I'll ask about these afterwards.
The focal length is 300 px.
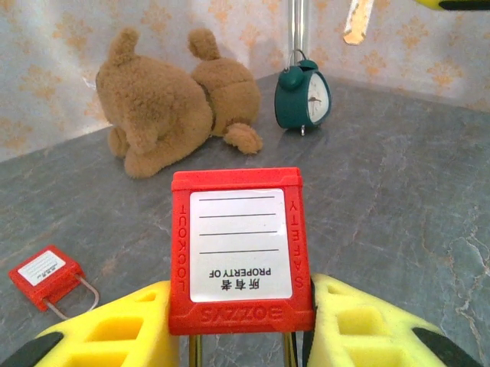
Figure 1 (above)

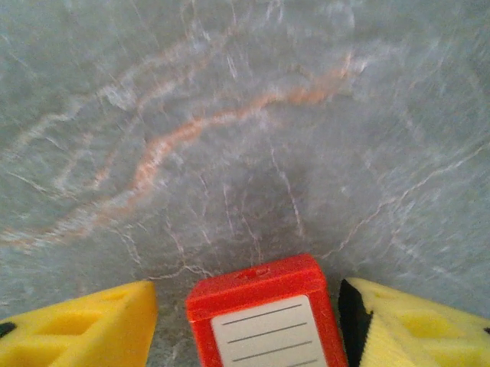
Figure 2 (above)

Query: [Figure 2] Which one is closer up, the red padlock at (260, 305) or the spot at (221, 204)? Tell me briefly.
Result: The red padlock at (260, 305) is nearer the lens.
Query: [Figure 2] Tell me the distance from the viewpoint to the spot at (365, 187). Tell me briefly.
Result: The camera is 9.8 cm from the spot at (365, 187).
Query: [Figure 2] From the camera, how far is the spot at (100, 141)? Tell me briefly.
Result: Somewhere near 10.5 cm.
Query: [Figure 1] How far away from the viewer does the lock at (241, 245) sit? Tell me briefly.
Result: That's 8.4 cm.
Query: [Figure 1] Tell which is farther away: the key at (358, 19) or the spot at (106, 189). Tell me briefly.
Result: Looks like the spot at (106, 189).
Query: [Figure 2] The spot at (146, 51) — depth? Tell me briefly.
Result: 10.5 cm from the camera.
